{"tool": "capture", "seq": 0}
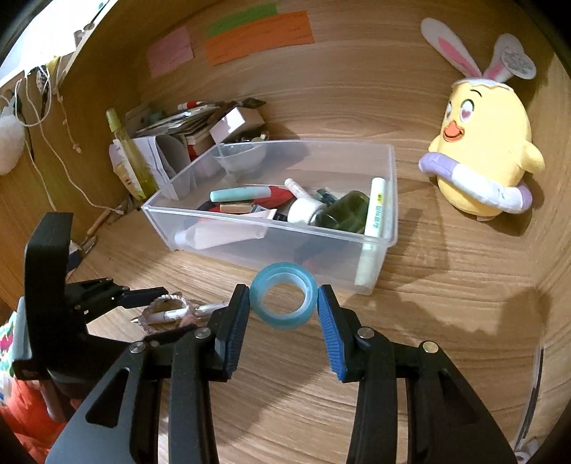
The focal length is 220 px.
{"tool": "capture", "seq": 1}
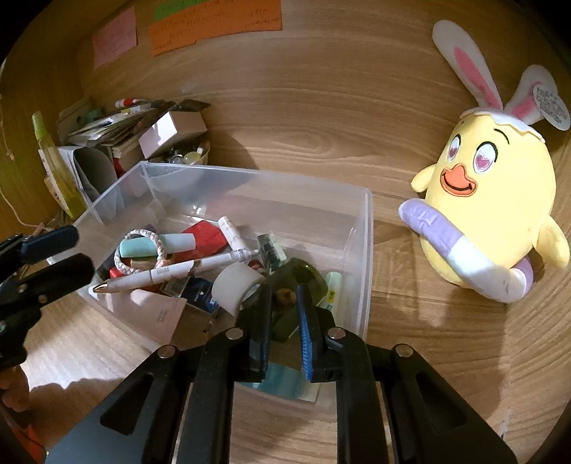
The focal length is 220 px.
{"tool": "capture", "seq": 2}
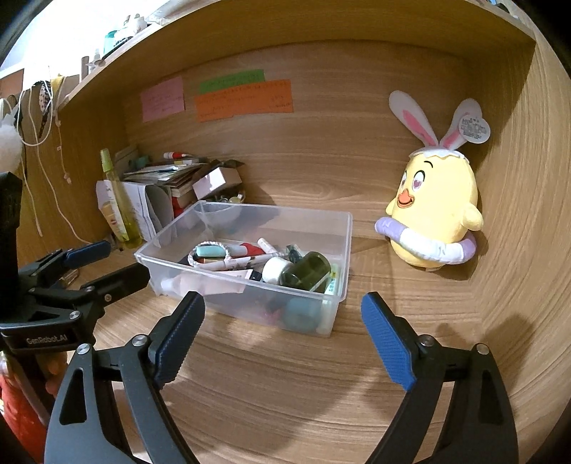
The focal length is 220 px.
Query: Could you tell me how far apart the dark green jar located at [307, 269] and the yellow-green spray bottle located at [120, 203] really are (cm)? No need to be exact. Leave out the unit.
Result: 38
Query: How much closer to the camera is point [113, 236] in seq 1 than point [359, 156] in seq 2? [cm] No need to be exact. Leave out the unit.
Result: 16
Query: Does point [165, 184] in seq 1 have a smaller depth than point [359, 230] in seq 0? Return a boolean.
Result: false
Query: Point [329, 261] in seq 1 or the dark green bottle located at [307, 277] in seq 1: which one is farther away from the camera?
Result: point [329, 261] in seq 1
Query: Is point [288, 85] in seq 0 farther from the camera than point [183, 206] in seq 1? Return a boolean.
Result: true
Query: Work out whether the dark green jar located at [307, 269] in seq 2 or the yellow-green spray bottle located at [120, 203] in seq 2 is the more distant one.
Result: yellow-green spray bottle
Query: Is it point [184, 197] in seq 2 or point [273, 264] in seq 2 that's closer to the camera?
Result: point [273, 264] in seq 2
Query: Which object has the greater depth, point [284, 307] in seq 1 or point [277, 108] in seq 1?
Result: point [277, 108] in seq 1
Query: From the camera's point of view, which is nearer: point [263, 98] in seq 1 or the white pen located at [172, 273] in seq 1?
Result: white pen located at [172, 273] in seq 1
